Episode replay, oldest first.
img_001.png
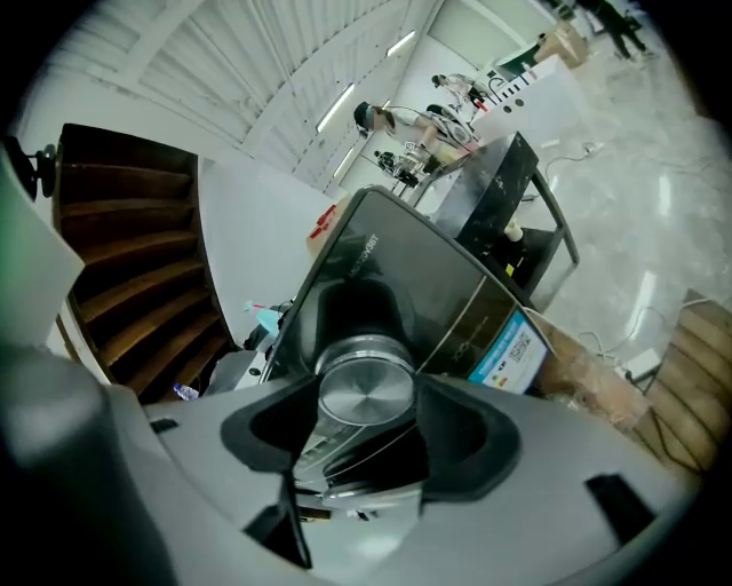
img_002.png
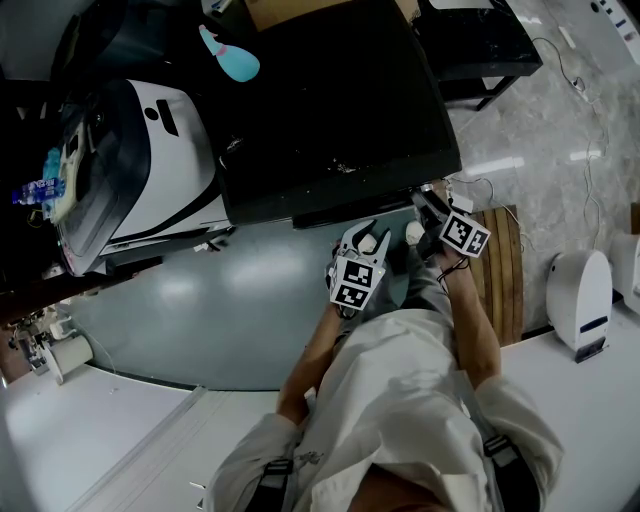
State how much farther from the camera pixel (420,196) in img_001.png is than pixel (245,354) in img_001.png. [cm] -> 42.2
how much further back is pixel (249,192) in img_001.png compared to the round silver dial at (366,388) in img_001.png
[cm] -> 114.4
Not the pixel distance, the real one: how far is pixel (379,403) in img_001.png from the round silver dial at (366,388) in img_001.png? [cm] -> 1.5
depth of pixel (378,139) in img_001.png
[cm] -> 516.6
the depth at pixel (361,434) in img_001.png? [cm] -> 12.6
